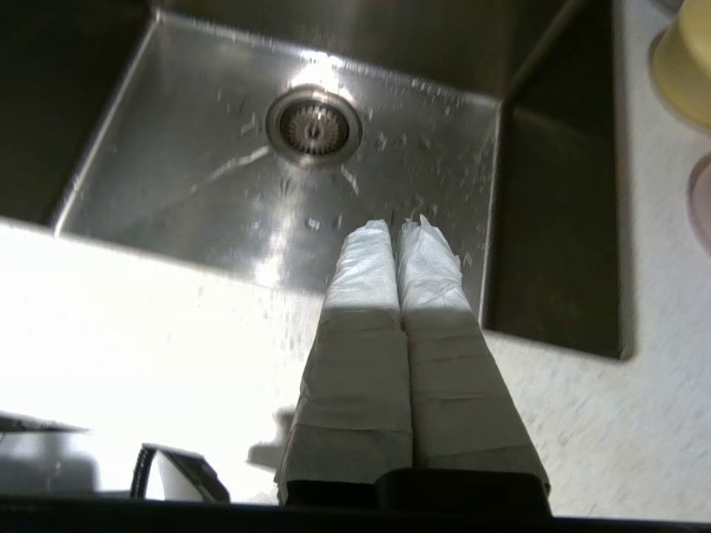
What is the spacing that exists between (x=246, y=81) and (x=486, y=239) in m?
0.365

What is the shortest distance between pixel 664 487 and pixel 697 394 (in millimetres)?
63

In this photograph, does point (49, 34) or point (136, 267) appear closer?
point (136, 267)

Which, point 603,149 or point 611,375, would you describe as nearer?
point 611,375

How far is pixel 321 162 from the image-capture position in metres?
0.587

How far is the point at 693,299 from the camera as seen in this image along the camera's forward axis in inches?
12.61

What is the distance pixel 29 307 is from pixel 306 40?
50.5 centimetres

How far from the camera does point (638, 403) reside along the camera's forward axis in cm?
28.6

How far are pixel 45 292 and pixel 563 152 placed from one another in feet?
1.477

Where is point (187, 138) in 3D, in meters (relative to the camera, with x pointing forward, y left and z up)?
(0.567, 0.202, 0.153)

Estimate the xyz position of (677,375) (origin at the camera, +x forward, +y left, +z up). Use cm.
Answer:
(29.7, -19.9, -6.8)

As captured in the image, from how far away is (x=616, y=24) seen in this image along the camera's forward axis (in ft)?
1.450

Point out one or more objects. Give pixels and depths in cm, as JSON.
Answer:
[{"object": "drain", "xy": [315, 124], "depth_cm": 60.6}]

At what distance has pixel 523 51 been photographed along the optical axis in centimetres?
58.3

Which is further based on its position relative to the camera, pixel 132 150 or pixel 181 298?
pixel 132 150

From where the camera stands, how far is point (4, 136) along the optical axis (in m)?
0.407

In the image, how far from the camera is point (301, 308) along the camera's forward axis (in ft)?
0.917

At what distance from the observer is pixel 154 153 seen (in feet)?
1.815
